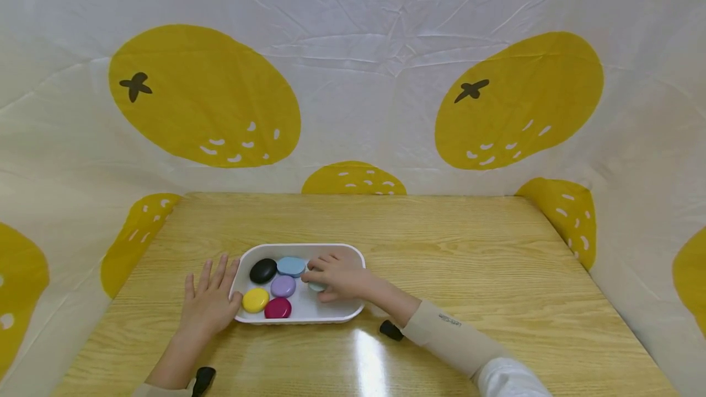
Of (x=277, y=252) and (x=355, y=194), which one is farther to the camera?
(x=355, y=194)

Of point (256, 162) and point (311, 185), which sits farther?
point (311, 185)

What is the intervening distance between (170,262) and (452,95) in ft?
2.303

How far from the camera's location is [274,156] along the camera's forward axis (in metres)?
0.620

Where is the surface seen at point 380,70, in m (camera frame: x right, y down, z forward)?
(0.048, -0.256, 0.465)

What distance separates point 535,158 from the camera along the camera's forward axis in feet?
2.131

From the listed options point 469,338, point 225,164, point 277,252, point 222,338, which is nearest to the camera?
point 469,338

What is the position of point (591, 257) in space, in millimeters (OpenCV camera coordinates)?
(537, 152, 578)

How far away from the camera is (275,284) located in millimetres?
513

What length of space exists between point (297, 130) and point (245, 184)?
25.3 centimetres

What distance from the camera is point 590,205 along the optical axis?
1.890ft

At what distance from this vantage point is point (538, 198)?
71.9 centimetres

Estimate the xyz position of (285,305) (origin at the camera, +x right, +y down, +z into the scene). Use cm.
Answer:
(-13.0, 22.8, 48.5)

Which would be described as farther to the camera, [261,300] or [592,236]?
[592,236]

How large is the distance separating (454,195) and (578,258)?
1.072ft

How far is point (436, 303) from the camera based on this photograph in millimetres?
520

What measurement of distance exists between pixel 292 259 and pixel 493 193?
606 mm

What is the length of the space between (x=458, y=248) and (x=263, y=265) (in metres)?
0.451

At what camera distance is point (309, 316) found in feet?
1.560

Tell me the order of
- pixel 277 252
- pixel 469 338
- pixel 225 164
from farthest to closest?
pixel 225 164 > pixel 277 252 > pixel 469 338

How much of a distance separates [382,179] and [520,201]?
1.406 feet

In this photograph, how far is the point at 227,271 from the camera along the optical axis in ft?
1.543

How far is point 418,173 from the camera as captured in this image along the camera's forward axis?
2.217 feet
